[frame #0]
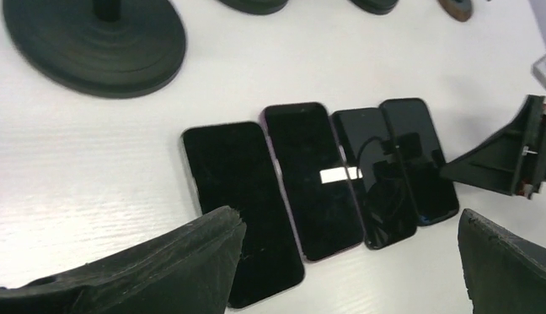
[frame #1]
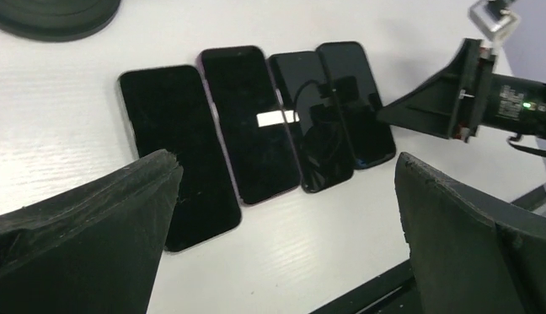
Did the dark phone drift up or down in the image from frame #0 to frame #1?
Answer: up
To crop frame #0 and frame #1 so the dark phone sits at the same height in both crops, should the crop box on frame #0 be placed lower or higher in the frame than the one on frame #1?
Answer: lower
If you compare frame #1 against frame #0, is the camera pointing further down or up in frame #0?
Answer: up
